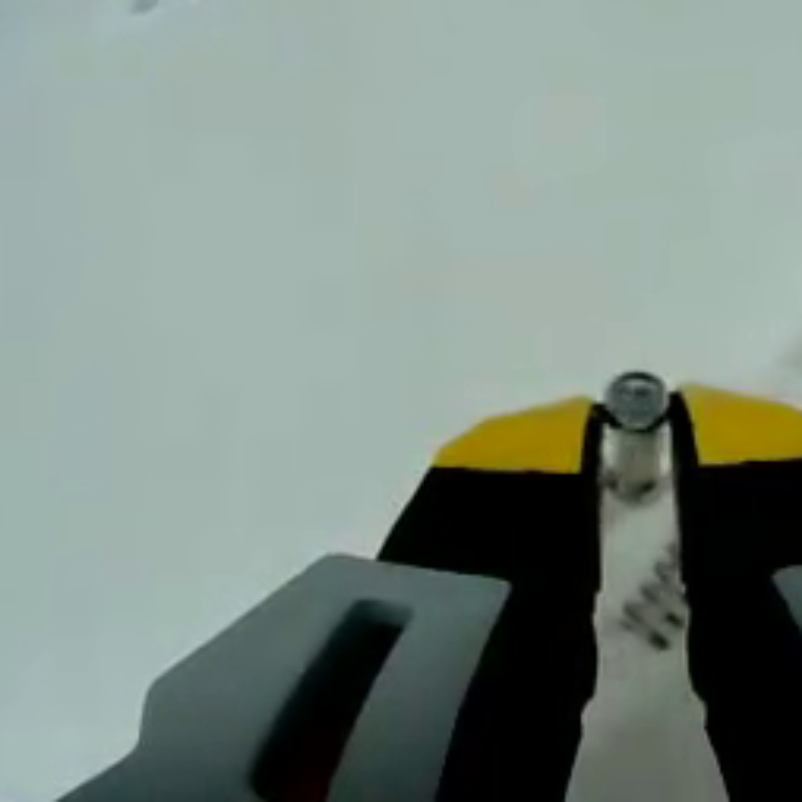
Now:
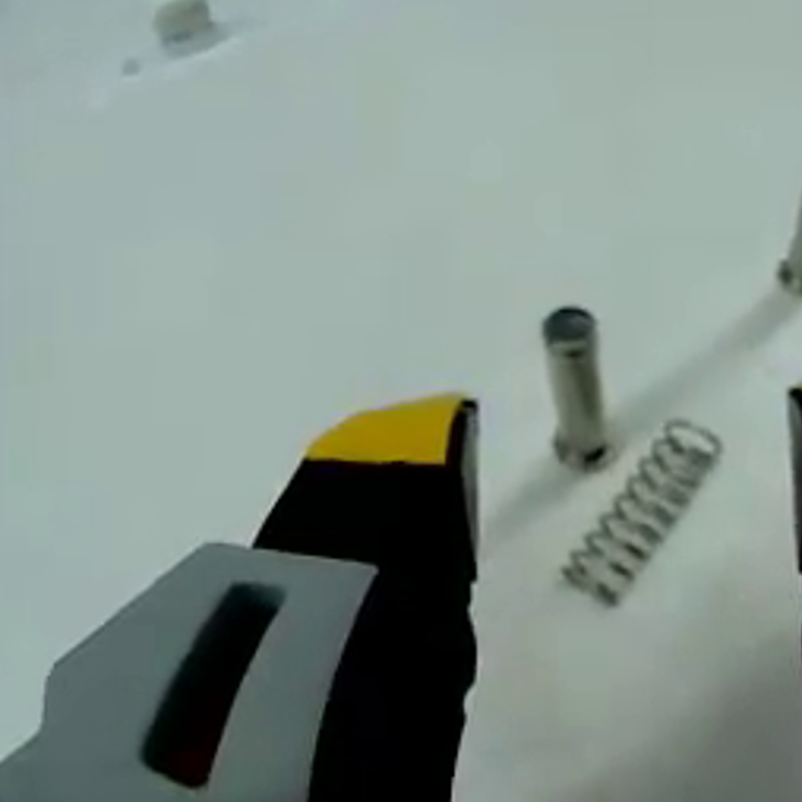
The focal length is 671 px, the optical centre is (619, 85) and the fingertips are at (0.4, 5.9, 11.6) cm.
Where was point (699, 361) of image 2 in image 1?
[763, 375]
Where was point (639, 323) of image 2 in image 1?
[698, 323]
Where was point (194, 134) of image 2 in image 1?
[208, 82]
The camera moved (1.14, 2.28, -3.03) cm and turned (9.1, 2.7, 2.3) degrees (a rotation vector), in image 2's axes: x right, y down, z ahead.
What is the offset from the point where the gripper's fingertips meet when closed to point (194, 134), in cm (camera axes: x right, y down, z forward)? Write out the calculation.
Match in image 1: (208, 82)
Lens distortion: too large to triangulate
Estimated depth ~ 28.0 cm
Right of the camera ~ -20.8 cm
Down from the camera ~ 2.4 cm
Offset = (right, down, depth) - fingertips = (-20.8, 2.4, 28.0) - (0.4, 5.9, 11.6) = (-21.2, -3.5, 16.4) cm
Is that point where the fingertips would close? no
